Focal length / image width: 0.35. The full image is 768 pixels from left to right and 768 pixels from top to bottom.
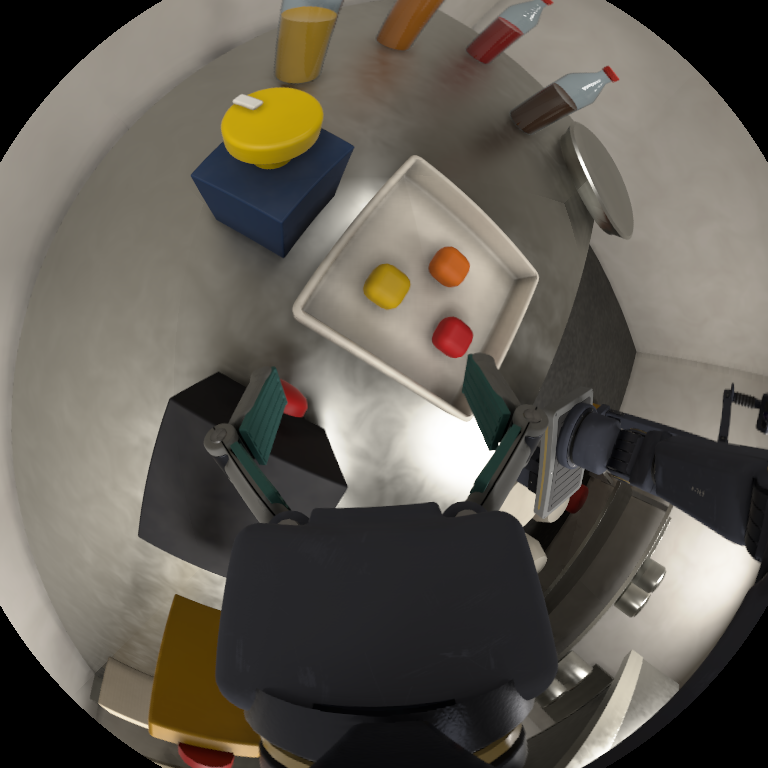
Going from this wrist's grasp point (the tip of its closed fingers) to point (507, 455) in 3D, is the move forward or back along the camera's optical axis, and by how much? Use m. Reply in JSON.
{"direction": "back", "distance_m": 0.056}

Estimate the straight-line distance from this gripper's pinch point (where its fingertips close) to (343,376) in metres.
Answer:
0.169

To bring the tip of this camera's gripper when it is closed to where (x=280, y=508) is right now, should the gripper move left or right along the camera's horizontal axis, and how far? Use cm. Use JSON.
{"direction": "left", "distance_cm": 2.7}

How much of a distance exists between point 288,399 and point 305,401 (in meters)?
0.022

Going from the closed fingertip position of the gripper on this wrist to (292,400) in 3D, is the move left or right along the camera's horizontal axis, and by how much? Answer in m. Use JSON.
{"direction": "left", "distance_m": 0.064}

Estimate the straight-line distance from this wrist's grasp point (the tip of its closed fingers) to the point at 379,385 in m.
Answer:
0.181

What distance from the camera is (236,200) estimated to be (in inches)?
5.84

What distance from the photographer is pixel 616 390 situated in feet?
7.780

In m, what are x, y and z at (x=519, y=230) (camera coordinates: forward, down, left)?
(0.351, -0.254, -0.224)

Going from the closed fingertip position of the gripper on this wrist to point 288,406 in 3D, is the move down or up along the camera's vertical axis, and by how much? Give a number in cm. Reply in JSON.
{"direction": "down", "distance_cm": 2.0}

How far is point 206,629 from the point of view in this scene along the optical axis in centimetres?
8.8

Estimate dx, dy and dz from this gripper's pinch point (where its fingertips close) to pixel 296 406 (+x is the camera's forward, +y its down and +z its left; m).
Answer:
(0.063, 0.021, 0.062)

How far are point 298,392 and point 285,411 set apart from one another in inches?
0.95

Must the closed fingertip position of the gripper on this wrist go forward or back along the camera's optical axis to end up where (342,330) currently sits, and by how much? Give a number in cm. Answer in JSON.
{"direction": "forward", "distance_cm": 14.7}

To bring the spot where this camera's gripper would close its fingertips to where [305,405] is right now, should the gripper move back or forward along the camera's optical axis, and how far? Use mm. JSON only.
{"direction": "forward", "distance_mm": 76}

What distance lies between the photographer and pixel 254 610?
0.114 feet

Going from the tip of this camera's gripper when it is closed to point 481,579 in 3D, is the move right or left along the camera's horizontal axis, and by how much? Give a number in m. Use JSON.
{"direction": "right", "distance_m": 0.025}

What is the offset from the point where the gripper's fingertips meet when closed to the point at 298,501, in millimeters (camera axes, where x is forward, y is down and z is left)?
(36, 87, 55)

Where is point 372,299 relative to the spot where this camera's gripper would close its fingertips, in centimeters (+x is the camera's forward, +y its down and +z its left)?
(12.9, -8.4, 0.6)

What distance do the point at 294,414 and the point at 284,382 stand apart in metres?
0.029
